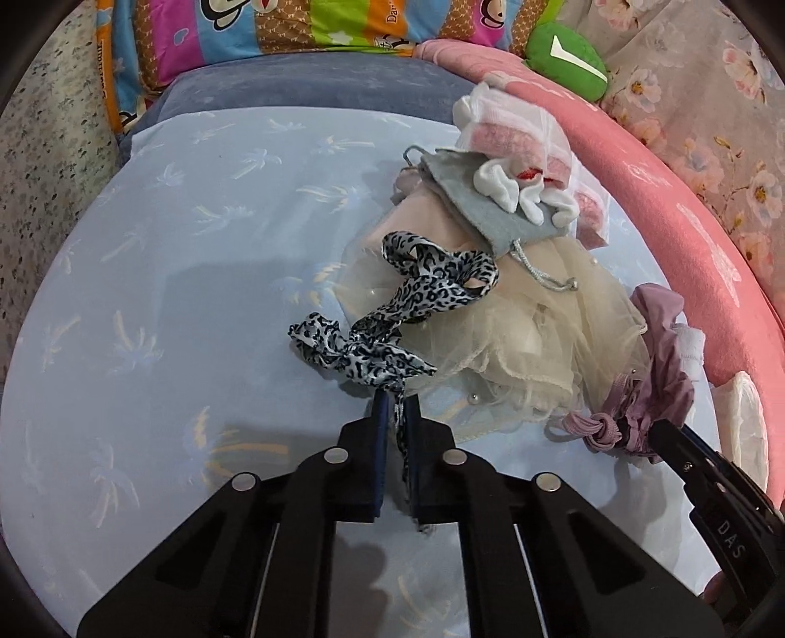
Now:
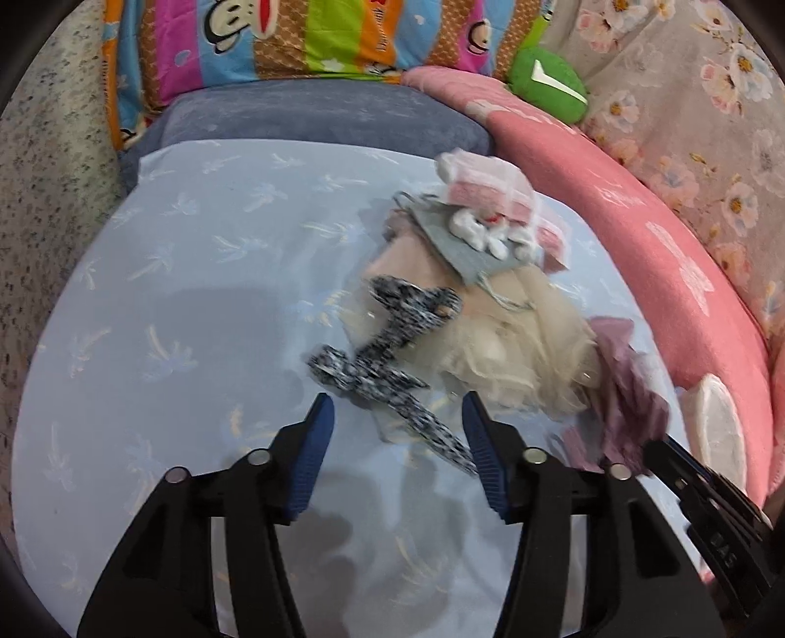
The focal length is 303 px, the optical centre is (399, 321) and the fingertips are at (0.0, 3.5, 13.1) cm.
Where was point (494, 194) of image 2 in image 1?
[529, 142]
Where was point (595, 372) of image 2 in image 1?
[644, 366]
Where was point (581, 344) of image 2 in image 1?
[630, 336]
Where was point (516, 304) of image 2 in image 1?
[557, 282]
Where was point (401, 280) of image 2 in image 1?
[419, 238]
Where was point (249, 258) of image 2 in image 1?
[231, 229]
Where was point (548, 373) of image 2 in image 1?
[590, 372]
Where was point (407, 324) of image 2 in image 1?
[424, 299]
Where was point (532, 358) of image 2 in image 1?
[573, 354]
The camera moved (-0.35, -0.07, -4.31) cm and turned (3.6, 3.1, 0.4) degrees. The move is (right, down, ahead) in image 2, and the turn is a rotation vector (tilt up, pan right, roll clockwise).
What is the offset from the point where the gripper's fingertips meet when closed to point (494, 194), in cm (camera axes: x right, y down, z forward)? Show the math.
Same point in image 1: (529, 142)
Lens distortion: too large to triangulate
Depth by eye: about 17.3 cm
Right of the camera: about 6.0 cm
Down from the camera: about -8.0 cm
From the fingertips = (right, down, depth) - fingertips = (6.0, -8.0, 17.3) - (0.0, 3.5, 13.1) = (6.0, -11.5, 4.2) cm
Between the fingers? no
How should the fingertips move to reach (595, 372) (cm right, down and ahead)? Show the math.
Same point in image 1: (644, 366)
Lens distortion: too large to triangulate
Depth by eye: about 18.2 cm
Right of the camera: about 14.1 cm
Down from the camera: about 3.7 cm
From the fingertips = (right, down, depth) - fingertips = (14.1, 3.7, 18.2) - (0.0, 3.5, 13.1) = (14.1, 0.2, 5.1) cm
Between the fingers? no
